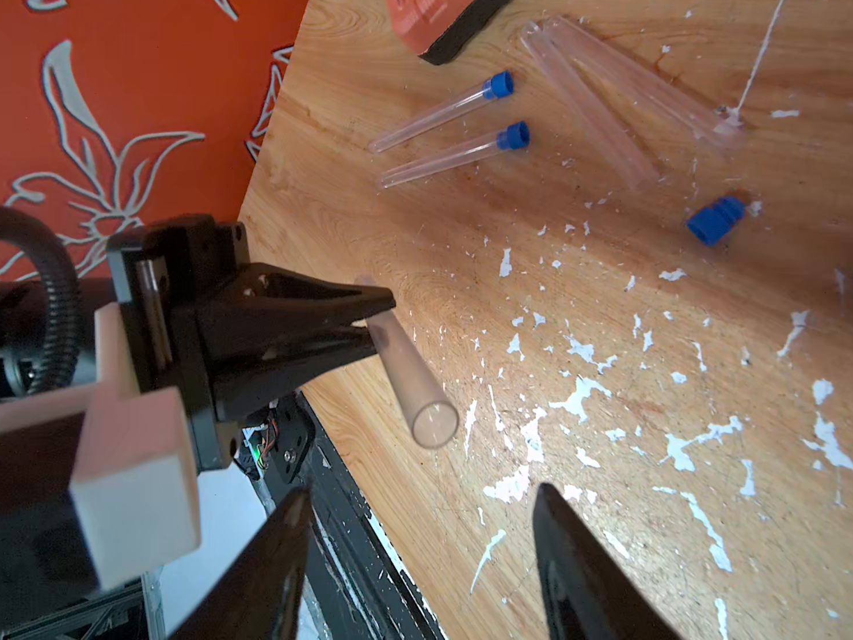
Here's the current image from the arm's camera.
The gap between the jaw tips and the test tube near (498, 86) is about 0.274 meters.
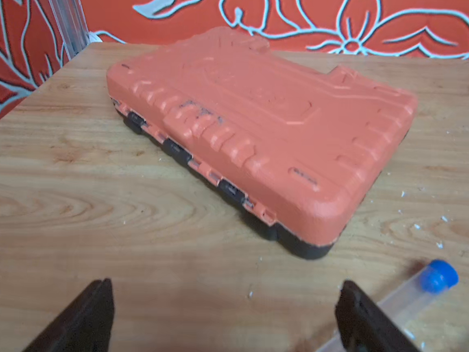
The gap between the jaw tips and the blue stopper near (438, 276) is about 0.153 meters.
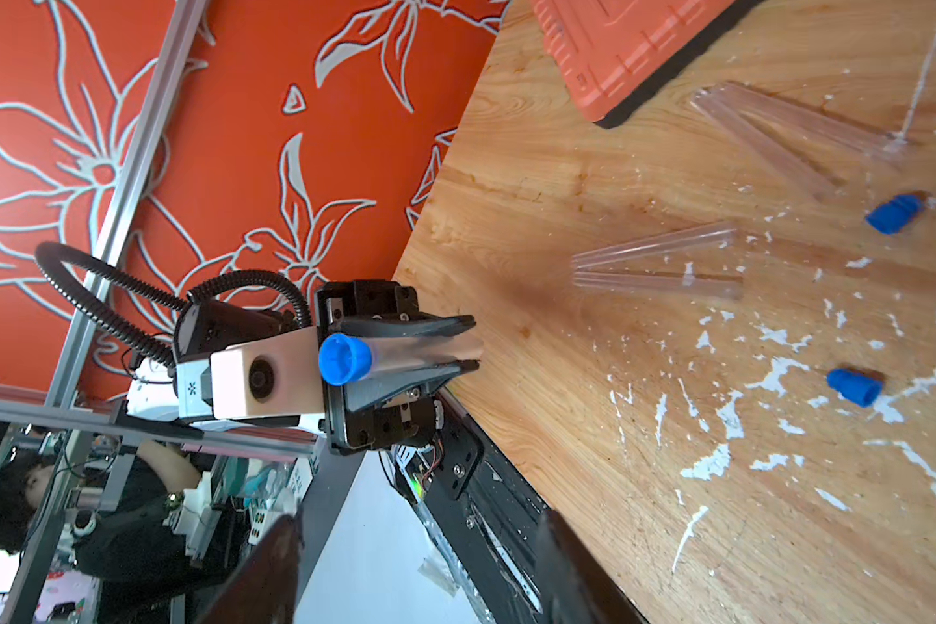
The gap between the jaw tips and the test tube near (717, 233) is about 0.355 meters.
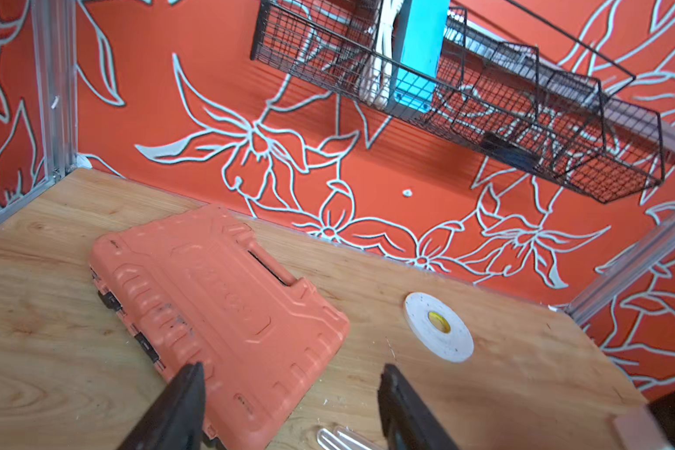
The gap between the jaw tips and the orange case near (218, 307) is about 0.236 meters.
